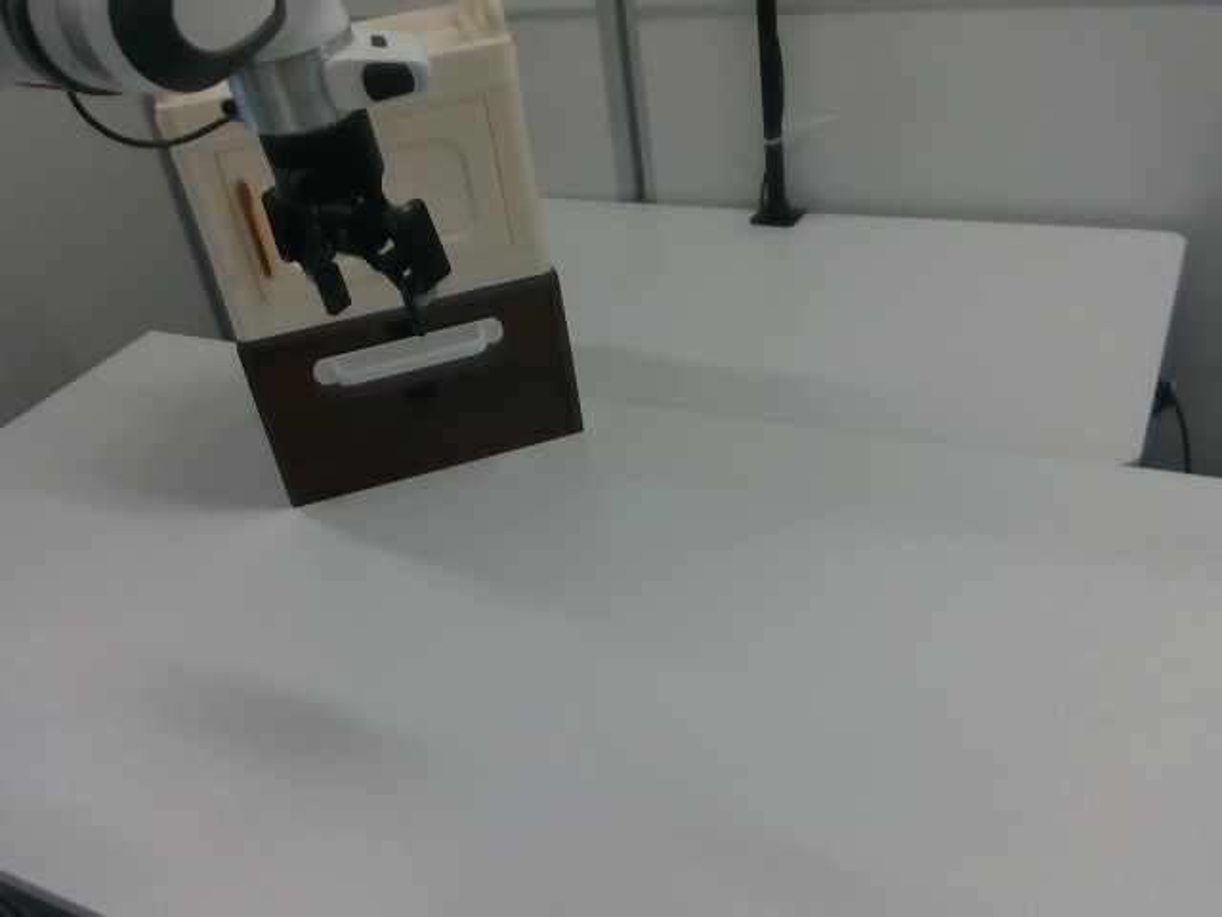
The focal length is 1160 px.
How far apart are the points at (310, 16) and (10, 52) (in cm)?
17.5
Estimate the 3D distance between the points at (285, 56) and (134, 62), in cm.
11.3
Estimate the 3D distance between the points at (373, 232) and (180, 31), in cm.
20.7
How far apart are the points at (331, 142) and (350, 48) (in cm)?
6.1
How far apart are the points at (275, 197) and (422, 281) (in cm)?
13.9
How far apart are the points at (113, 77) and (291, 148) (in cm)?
12.9
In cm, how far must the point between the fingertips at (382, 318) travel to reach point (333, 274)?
5.3
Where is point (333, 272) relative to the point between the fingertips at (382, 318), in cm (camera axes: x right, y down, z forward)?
-4.0, -3.6, 0.5
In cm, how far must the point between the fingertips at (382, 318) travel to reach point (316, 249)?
7.3
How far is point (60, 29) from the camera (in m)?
0.651
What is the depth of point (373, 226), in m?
0.813
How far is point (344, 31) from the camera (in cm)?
75.0
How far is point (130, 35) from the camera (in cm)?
63.0
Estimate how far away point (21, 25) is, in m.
0.667
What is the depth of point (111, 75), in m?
0.661
